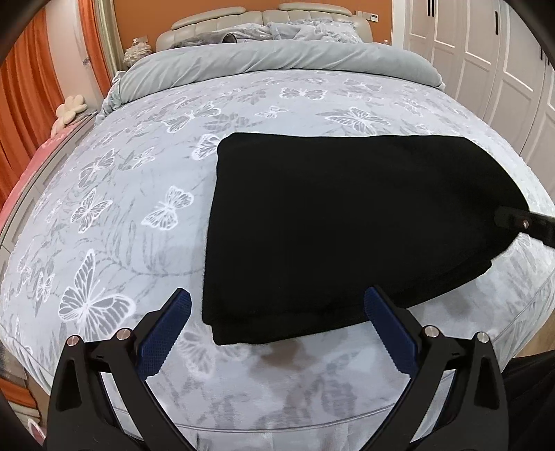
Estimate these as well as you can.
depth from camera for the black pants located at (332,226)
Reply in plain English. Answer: Around 16.2 cm.
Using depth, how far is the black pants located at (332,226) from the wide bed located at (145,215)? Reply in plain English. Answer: I'd say 23.7 cm.
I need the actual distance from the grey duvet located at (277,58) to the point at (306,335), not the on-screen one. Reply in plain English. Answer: Just about 96.6 cm.
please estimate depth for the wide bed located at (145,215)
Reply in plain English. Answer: It's roughly 25.0 cm from the lens.
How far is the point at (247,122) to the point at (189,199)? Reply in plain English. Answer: That's roughly 21.8 cm.
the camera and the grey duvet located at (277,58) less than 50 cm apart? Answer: nope
